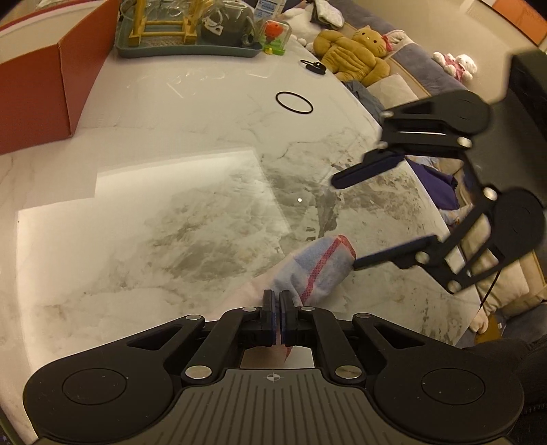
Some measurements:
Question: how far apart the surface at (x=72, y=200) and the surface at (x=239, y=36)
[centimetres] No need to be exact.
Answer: Approx. 39 centimetres.

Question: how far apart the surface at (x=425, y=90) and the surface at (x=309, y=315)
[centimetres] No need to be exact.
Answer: Approx. 148 centimetres.

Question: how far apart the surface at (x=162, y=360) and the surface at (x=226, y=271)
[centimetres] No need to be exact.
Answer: Approx. 12 centimetres.

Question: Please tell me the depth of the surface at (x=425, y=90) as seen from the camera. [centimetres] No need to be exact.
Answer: Approx. 104 centimetres.

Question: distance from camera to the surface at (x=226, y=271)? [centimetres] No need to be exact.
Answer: Approx. 19 centimetres.

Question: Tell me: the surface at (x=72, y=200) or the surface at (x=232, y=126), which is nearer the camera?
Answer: The surface at (x=72, y=200).

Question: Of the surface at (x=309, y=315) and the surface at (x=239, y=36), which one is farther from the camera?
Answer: The surface at (x=239, y=36).

